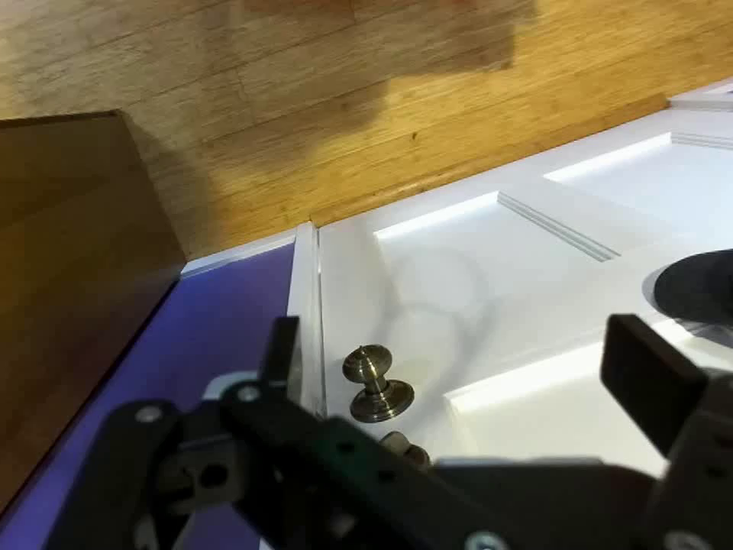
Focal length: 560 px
What's the distance from my viewpoint to the point at (292, 367)? Answer in a sentence.
=> From the viewpoint of this photo, the point at (292, 367) is 5.3 in away.
Which of the point at (172, 156) and the point at (353, 278) is at the greater distance from the camera? Answer in a sentence.
=> Depth comparison of the point at (172, 156) and the point at (353, 278): the farther is the point at (172, 156).
What is the depth value of the point at (312, 111)? Answer in a sentence.
=> Relative to the camera, the point at (312, 111) sits at a depth of 53.1 in.
Which is farther away in this picture, the point at (586, 306) or the point at (547, 235)? Answer in a sentence.
=> Of the two, the point at (586, 306) and the point at (547, 235), the farther is the point at (547, 235).
camera to the point at (408, 207) distance pls
Answer in a sentence.
=> The range from the camera to the point at (408, 207) is 52.6 in.
Taking depth into account, what's the distance between the point at (292, 367) and the point at (547, 235)? Answer in a sentence.
=> The vector from the point at (292, 367) to the point at (547, 235) has a length of 33.9 in.
how far apart the point at (312, 111) and the point at (353, 278)
Answer in a sentence.
=> In the real scene, the point at (312, 111) and the point at (353, 278) are separated by 21.0 in, point to point.
